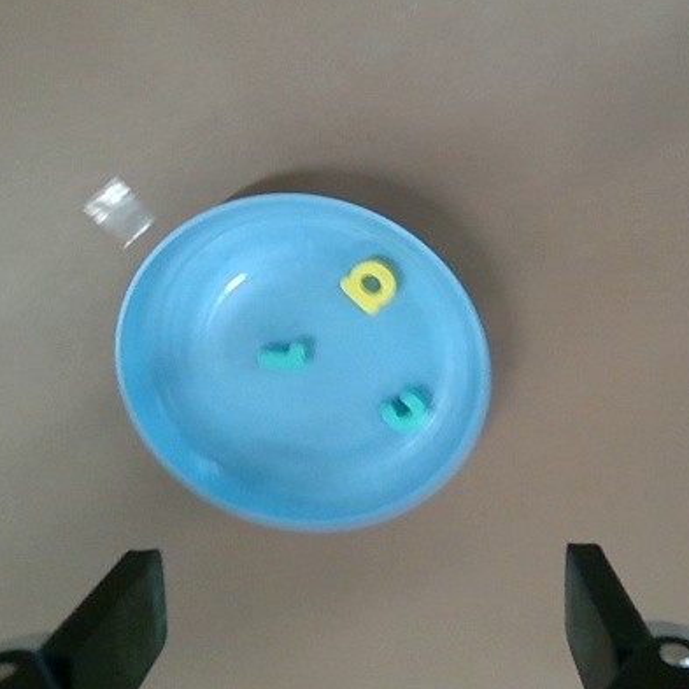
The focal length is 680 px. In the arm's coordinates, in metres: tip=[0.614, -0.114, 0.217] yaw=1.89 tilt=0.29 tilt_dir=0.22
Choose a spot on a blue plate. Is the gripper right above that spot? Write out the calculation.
Blue plate: at (197, 404)
Going straight down, the gripper lands at: (402, 279)
Gap right in the picture ~ -0.118 m
Gap up in the picture ~ -0.071 m
Picture right, in the arm's axes = (cos(yaw), sin(yaw)) = (cos(1.89), sin(1.89)) = (-0.314, 0.949)
Picture up, in the arm's axes = (-sin(yaw), cos(yaw)) = (-0.949, -0.314)
Move = gap right * picture right + gap up * picture up = -0.118 * (-0.314, 0.949) + (-0.071) * (-0.949, -0.314) = (0.104, -0.090) m
New position = tip + move = (0.614, -0.114) + (0.104, -0.090) = (0.718, -0.204) m
Length of the move = sqrt(0.104**2 + (-0.090)**2) = 0.138 m
Lined up (within 0.02 m)? 0.138 >= 0.02, so no
